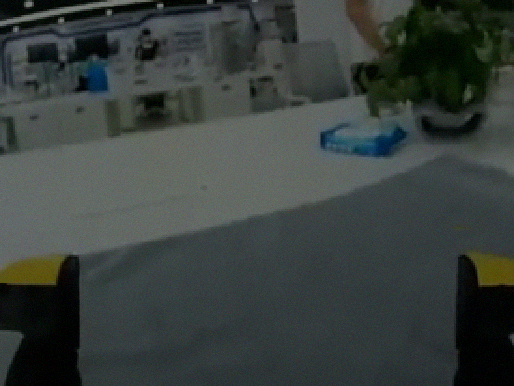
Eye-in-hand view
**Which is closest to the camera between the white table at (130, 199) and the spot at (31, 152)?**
white table at (130, 199)

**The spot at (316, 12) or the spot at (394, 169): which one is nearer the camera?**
spot at (394, 169)

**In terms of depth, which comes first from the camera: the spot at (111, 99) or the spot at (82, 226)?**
spot at (82, 226)

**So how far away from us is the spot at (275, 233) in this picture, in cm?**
45.3

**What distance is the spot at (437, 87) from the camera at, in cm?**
60.5

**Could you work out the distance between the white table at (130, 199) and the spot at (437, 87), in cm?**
61.1

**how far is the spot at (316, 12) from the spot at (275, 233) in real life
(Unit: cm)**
387.0

